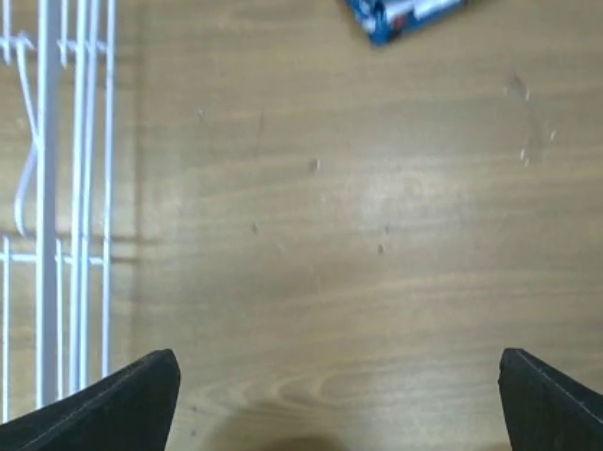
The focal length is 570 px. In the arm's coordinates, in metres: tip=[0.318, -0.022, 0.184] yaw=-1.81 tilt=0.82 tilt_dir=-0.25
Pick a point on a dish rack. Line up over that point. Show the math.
Dish rack: pixel (3, 62)
Going straight down, the gripper lands at: (344, 308)
Offset right in the picture ≈ -0.184 m
Offset up in the picture ≈ 0.137 m
Picture right, in the arm's axes = (cos(yaw), sin(yaw)) = (cos(-1.81), sin(-1.81)) = (-0.237, -0.972)
Picture up, in the arm's axes = (-sin(yaw), cos(yaw)) = (0.972, -0.237)
Move = offset right · picture right + offset up · picture up = -0.184 · (-0.237, -0.972) + 0.137 · (0.972, -0.237) = (0.177, 0.146) m
New position = tip + move = (0.318, -0.022) + (0.177, 0.146) = (0.495, 0.124) m
Length of the move = √(0.177² + 0.146²) = 0.229 m
Lined up already (within 0.02 m)? 0.229 ≥ 0.02, so no
